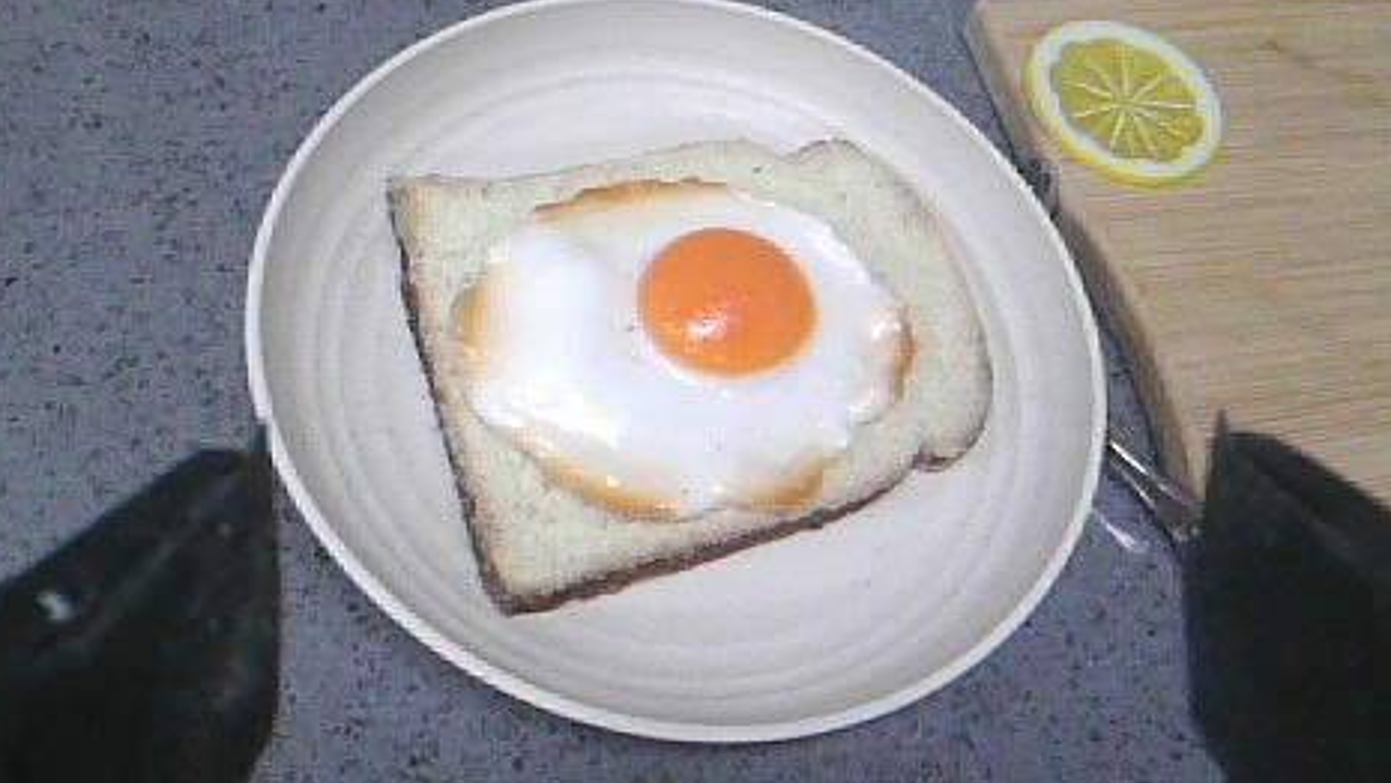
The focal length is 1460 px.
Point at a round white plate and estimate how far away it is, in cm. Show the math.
Location: (818, 632)
Endpoints: (285, 171), (1064, 560)
Apparent size = √((1064 − 285)² + (560 − 171)²) = 871 px
True size ≈ 19.5 cm
Depth = focal length × true size ÷ apparent size = 1460 × 19.5 ÷ 871 = 32.7 cm
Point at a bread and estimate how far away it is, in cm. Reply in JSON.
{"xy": [551, 545], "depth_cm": 30.7}
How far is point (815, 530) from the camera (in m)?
0.339
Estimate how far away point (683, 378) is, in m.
0.329
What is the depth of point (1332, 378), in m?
0.381
